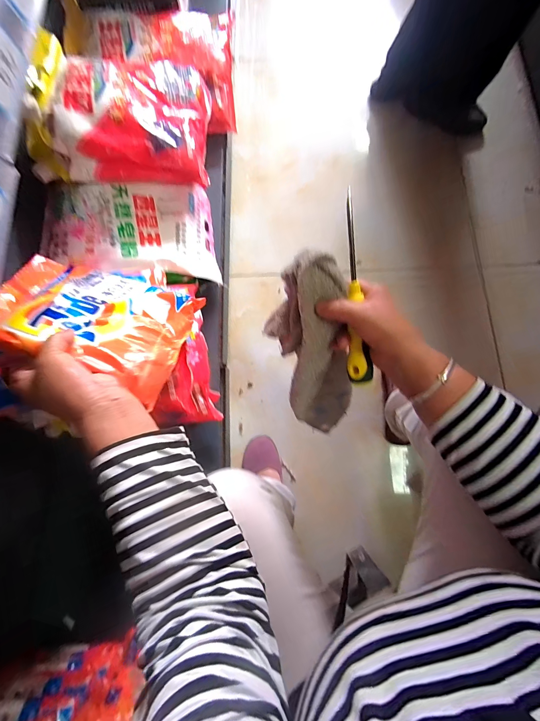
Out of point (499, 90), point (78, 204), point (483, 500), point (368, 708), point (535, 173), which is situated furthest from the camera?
point (499, 90)

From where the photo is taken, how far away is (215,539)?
283mm

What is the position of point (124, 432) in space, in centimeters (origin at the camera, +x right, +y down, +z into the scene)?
(-13.6, 6.7, 28.9)

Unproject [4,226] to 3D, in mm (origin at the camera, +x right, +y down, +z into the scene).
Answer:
(-140, -70, 164)

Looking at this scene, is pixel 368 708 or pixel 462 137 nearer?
pixel 368 708

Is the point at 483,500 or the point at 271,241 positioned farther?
the point at 271,241

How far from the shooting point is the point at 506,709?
0.160 m

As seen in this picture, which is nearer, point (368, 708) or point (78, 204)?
point (368, 708)

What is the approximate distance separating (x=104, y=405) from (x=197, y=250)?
0.449 meters

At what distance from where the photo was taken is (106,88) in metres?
0.566

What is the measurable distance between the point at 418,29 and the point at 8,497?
1.451 meters

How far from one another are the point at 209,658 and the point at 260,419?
0.579m

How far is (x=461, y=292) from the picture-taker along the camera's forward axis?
909 mm

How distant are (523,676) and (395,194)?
1182 mm

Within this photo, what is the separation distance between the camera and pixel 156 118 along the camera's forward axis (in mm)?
580

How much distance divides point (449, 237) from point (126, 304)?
1.006m

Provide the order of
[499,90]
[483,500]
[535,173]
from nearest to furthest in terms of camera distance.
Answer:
[483,500], [535,173], [499,90]

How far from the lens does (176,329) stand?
1.529 ft

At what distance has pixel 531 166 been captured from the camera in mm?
928

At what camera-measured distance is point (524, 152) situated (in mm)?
949

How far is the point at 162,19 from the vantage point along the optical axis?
2.400 feet

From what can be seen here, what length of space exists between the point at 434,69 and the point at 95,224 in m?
0.994

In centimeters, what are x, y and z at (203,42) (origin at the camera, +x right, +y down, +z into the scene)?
(-15.7, -74.4, 72.9)
